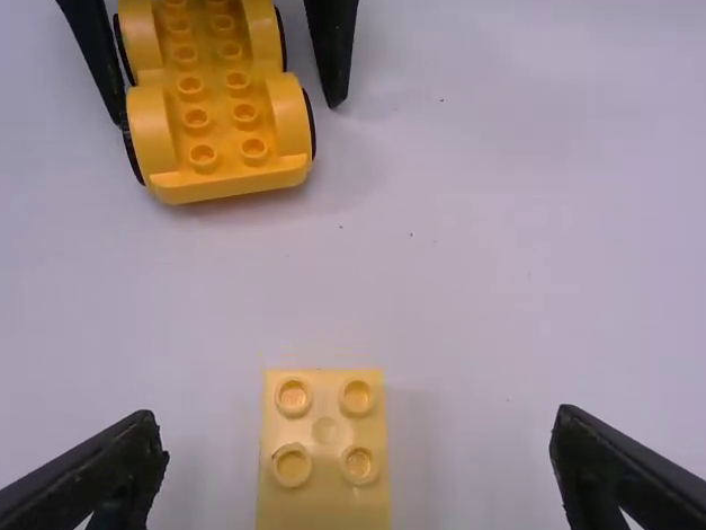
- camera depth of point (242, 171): 0.145 metres.
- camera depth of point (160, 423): 0.124 metres.
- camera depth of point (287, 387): 0.111 metres.
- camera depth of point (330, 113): 0.189 metres.
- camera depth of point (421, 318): 0.149 metres.
